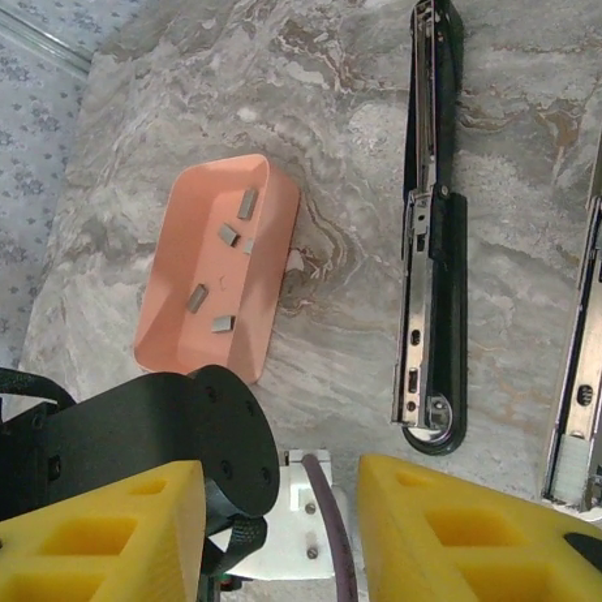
Q: What direction, left or right, puts the gripper in line with the salmon tray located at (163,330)?
A: left
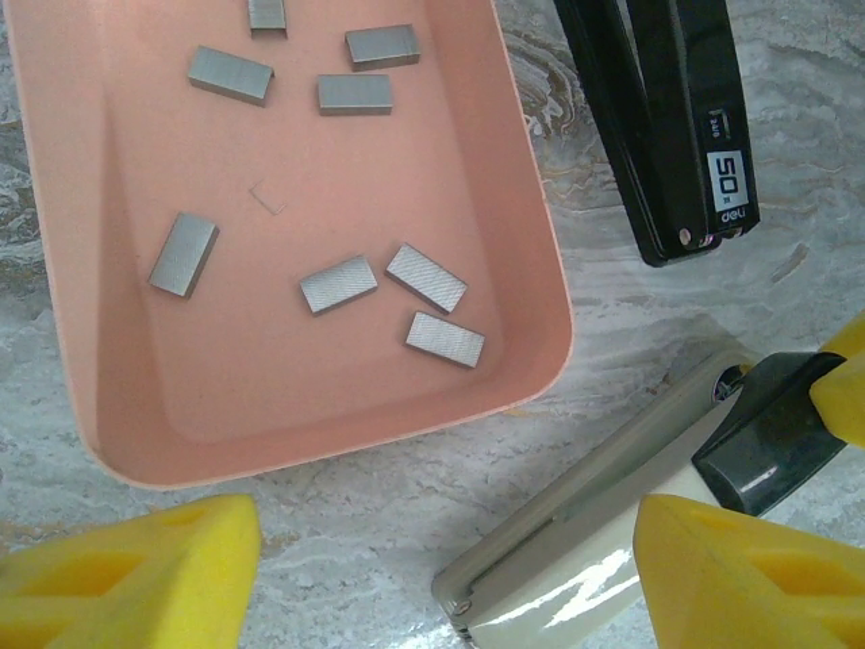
Q: What direction, left or right, puts the gripper in line with the beige stapler located at (595,527)?
A: right
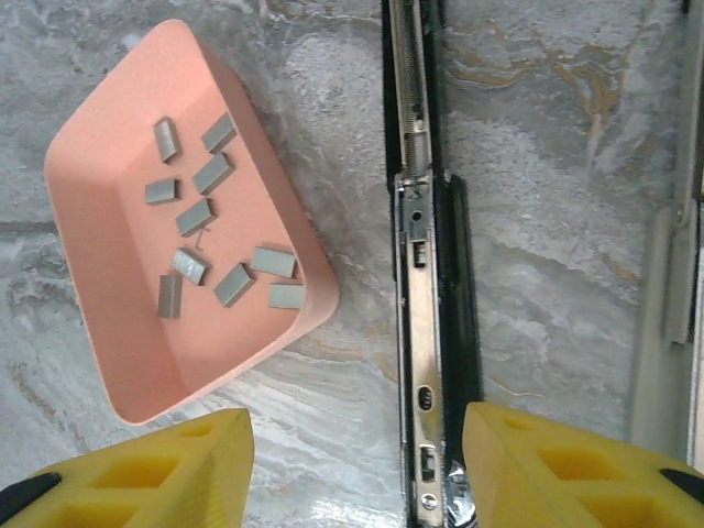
Q: What direction, left or right, puts the gripper in line with the tray located at (121,374)?
A: left
